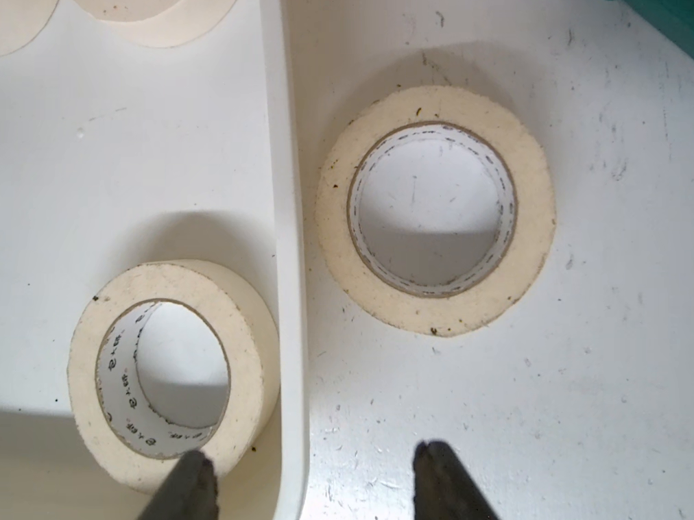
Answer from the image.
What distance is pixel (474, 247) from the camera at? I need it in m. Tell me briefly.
Along the camera's viewing axis, pixel (474, 247) is 0.263 meters out.
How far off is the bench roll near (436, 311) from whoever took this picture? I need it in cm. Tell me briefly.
Looking through the camera, the bench roll near (436, 311) is about 23.2 centimeters away.
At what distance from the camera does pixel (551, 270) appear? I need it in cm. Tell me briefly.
Pixel (551, 270) is at a depth of 25.9 centimeters.
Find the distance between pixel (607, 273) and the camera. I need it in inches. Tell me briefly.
The estimated depth of pixel (607, 273) from the camera is 10.1 inches.
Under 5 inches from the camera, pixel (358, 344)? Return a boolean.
False
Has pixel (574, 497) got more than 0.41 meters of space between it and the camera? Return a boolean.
False
